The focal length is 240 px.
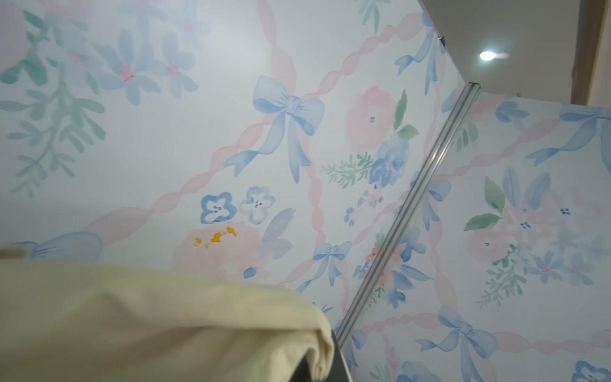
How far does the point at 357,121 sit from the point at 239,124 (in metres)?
0.266

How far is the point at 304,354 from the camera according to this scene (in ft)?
0.249

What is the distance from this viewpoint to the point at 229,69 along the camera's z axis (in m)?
0.356

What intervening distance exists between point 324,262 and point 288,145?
348 millimetres

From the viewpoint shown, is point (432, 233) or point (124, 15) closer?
point (124, 15)

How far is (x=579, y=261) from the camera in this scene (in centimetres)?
50.9

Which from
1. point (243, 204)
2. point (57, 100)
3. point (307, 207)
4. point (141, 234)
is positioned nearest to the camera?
point (57, 100)

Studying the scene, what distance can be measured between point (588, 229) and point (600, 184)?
3.81 inches

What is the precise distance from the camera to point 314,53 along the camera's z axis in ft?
1.390

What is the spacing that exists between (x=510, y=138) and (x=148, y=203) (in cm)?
85.7

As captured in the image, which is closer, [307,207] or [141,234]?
[141,234]

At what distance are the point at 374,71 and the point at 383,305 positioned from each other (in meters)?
0.677

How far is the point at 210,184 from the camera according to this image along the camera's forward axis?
397 mm

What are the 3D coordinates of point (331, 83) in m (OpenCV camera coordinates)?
(0.050, -0.188, 0.463)

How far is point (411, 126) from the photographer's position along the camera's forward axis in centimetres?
66.3

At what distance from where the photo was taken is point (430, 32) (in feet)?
1.859

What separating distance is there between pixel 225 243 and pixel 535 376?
2.454 ft

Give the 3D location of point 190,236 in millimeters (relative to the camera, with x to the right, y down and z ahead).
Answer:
(-192, 72, 410)

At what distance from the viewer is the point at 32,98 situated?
26.0 cm

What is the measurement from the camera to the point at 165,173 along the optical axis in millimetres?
354

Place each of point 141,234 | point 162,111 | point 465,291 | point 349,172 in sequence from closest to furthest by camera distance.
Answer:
1. point 162,111
2. point 141,234
3. point 349,172
4. point 465,291

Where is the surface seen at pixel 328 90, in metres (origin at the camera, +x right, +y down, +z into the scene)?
(0.044, -0.177, 0.465)

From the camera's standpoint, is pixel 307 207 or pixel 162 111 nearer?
pixel 162 111
